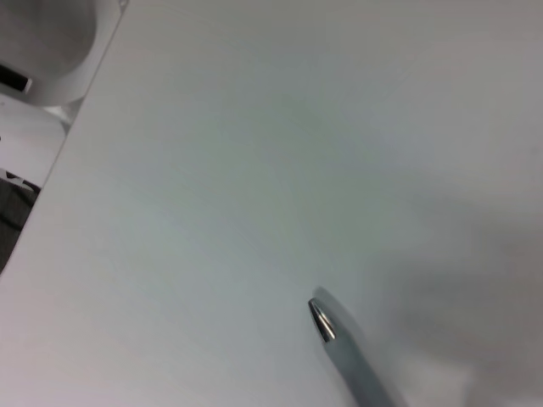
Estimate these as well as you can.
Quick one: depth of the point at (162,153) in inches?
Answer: 8.4 inches or so.
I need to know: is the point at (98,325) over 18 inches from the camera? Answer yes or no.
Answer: no
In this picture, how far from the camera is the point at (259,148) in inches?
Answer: It's 8.3 inches away.
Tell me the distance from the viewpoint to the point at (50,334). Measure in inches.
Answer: Maybe 8.5 inches.
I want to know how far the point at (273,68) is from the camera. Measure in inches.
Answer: Close to 8.4 inches.
